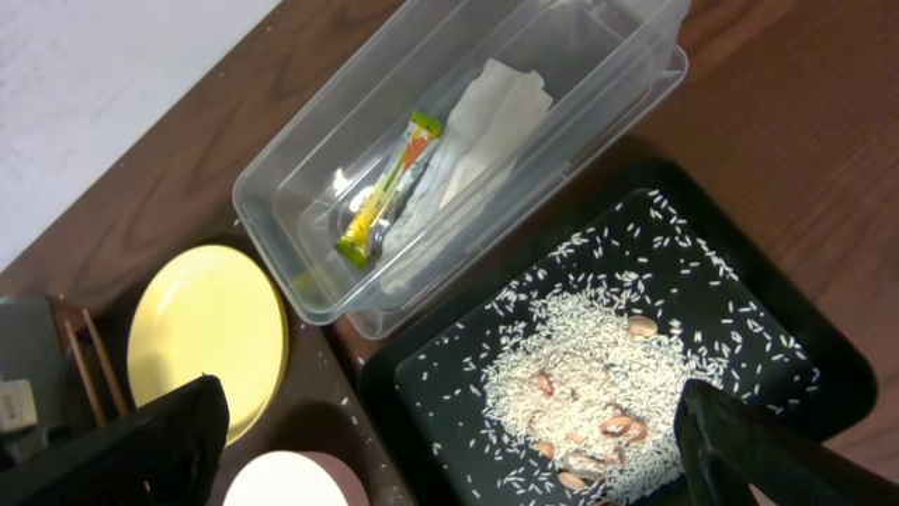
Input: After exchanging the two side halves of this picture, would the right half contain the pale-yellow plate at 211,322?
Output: yes
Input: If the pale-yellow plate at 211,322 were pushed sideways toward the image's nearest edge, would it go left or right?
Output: left
